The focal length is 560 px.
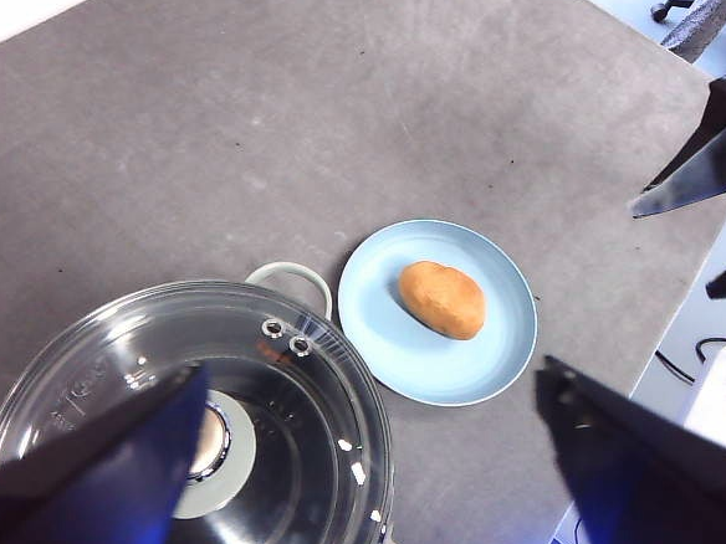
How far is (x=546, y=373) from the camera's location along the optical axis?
0.362 ft

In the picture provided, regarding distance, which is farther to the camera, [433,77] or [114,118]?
[433,77]

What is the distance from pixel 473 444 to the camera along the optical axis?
0.299ft

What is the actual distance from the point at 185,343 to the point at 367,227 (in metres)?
0.269

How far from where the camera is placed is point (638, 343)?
23.62 inches

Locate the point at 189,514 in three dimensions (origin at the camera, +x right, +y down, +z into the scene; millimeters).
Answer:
(-19, 26, 62)

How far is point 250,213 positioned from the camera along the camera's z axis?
606mm

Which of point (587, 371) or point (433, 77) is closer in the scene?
point (587, 371)

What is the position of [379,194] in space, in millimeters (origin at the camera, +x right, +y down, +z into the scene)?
(19, -89, 643)

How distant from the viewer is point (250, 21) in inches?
29.50

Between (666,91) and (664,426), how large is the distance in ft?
2.833

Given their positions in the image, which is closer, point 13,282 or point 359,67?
point 13,282

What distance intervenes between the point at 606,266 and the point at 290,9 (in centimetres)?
53.4

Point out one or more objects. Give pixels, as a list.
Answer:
- lid (303, 425)
- steamer (302, 393)

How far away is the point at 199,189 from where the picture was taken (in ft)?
2.003

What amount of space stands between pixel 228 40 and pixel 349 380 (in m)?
0.526

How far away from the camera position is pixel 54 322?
1.700 feet

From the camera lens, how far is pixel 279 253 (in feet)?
1.928
